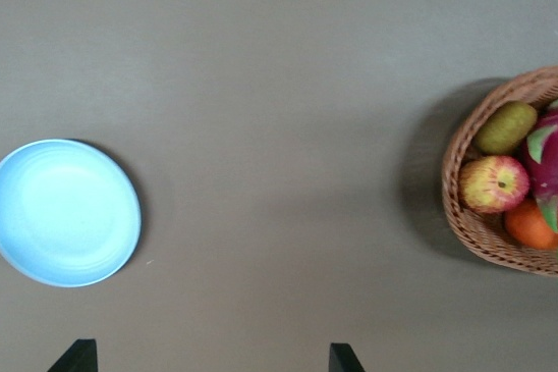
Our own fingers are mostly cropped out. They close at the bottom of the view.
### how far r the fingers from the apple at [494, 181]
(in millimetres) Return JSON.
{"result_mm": 433}

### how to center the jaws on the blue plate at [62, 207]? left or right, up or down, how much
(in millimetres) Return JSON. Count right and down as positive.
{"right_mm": -225, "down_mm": -42}

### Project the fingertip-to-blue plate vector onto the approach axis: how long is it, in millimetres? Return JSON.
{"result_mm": 365}

